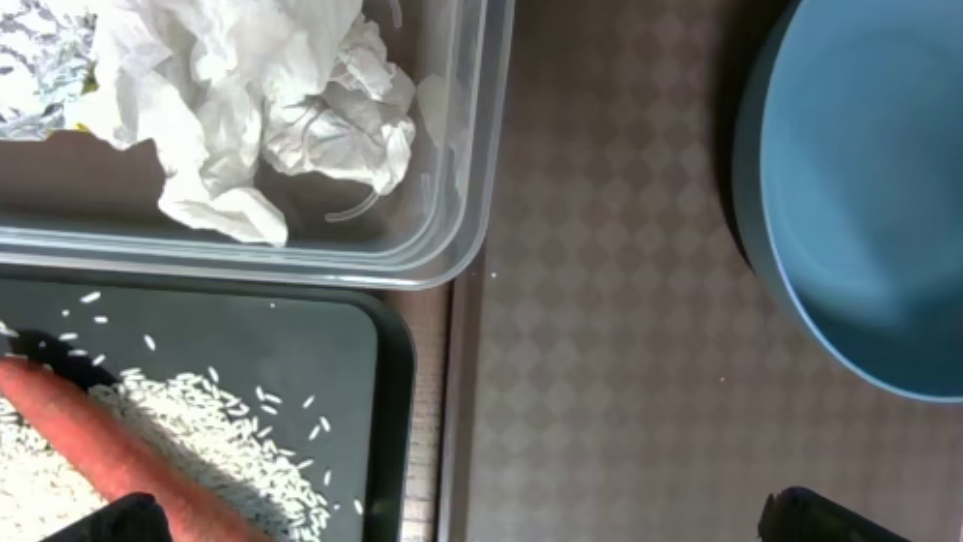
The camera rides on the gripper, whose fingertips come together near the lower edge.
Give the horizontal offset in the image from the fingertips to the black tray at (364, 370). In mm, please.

Left: 38 mm.

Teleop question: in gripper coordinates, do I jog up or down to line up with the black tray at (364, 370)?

Down.

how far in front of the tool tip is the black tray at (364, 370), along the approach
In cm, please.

14.5 cm.

